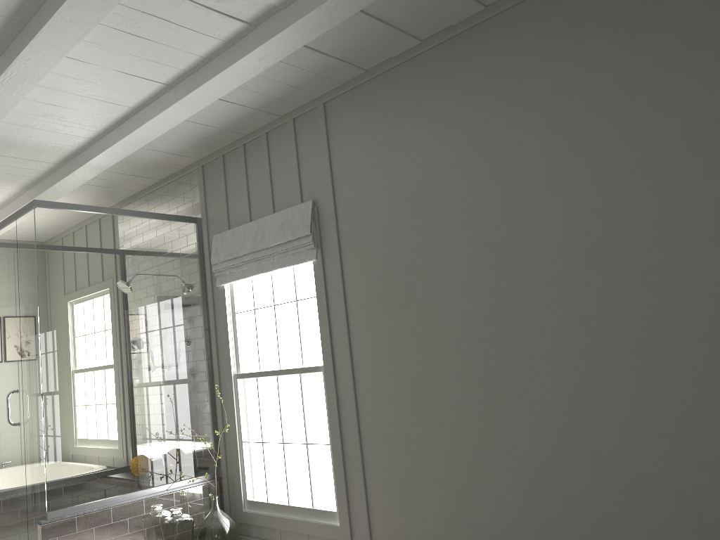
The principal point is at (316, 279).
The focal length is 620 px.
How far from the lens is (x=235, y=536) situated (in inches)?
159

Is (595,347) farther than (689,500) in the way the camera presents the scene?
Yes

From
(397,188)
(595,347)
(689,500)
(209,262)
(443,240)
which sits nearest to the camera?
(689,500)

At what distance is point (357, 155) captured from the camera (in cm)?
355

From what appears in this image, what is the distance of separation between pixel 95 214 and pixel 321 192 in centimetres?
153

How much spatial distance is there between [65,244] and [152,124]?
0.96 metres

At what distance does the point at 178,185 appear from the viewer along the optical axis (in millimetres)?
4882

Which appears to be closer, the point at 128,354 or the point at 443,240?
the point at 443,240

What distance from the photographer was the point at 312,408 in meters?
3.78

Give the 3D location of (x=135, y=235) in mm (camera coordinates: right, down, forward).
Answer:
(-1249, -307, 4284)

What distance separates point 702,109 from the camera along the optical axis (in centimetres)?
232

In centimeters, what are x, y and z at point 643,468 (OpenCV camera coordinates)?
(128, 74, 244)

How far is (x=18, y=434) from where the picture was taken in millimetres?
3928

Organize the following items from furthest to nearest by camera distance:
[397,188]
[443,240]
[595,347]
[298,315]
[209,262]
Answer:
[209,262], [298,315], [397,188], [443,240], [595,347]

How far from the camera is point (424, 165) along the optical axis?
3217 millimetres

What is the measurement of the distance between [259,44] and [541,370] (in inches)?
77.4

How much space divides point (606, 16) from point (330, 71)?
1422 mm

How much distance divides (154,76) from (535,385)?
246 cm

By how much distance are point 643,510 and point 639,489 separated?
0.08 meters

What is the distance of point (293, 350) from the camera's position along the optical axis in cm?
396

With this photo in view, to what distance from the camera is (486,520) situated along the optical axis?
9.59 feet

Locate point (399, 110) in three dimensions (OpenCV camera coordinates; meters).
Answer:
(0.45, -0.91, 3.34)

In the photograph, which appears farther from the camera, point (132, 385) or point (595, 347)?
point (132, 385)
